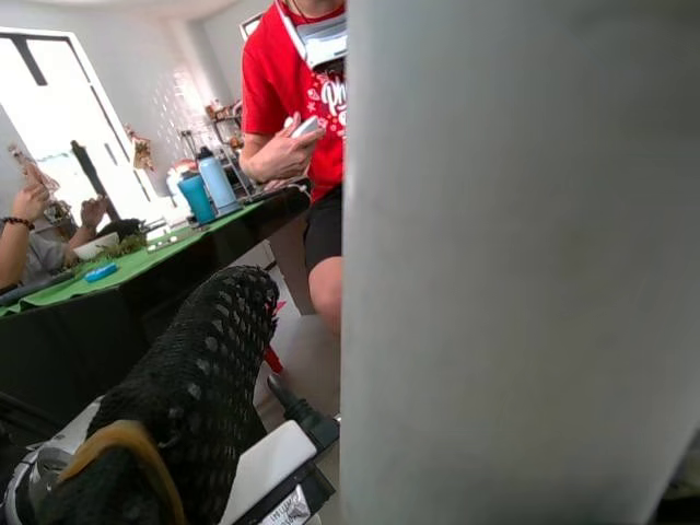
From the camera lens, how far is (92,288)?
0.850 metres

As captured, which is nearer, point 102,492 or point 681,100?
point 681,100

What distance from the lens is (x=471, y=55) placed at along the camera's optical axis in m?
0.034

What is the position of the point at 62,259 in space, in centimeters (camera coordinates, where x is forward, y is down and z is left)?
(120.1, 0.1, 79.7)

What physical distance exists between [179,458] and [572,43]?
0.232 feet

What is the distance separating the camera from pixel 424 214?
0.039 meters

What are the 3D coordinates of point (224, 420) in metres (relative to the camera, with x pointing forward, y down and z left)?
(0.070, 0.026, 0.020)

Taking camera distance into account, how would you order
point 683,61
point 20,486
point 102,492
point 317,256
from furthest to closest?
1. point 317,256
2. point 20,486
3. point 102,492
4. point 683,61

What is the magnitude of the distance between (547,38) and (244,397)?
0.066m

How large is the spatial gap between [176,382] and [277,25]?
98.7cm

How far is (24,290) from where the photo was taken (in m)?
0.987

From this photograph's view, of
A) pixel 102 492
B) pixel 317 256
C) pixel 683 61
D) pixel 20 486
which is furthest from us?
pixel 317 256

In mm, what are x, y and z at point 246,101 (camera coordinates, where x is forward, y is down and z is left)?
(961, -348, 231)

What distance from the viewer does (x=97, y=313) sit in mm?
821

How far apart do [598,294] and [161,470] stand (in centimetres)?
6.2

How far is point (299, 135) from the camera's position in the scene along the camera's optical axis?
0.842 m

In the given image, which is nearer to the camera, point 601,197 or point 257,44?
point 601,197

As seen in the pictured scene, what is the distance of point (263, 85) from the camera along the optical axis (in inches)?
37.16

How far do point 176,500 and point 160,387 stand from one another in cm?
1.7

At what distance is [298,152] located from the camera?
84.6 centimetres

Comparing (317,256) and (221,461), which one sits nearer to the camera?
(221,461)

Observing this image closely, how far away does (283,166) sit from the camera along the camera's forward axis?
86.1 cm

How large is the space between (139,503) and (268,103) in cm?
98.1
